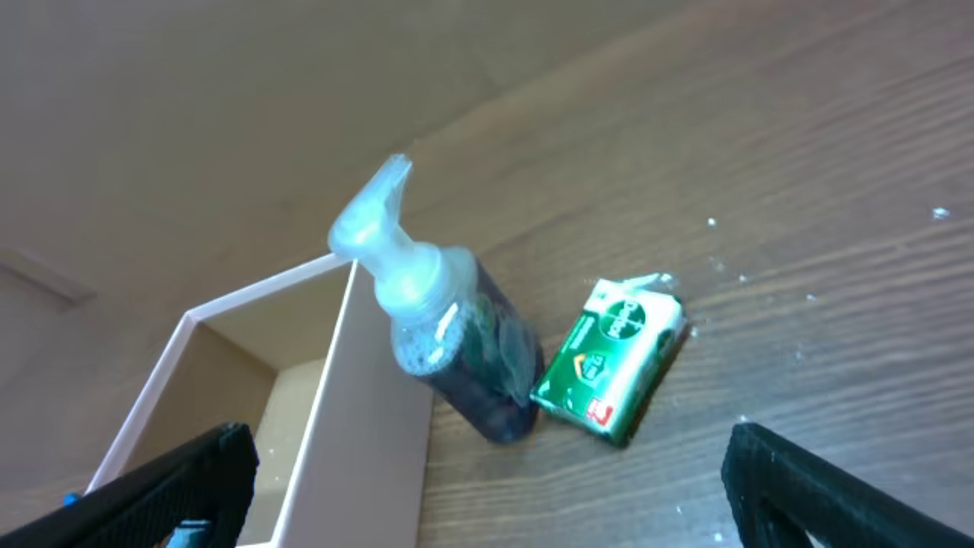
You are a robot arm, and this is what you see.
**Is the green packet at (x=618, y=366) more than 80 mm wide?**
no

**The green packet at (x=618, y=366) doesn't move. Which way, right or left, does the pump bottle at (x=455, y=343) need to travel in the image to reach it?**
right

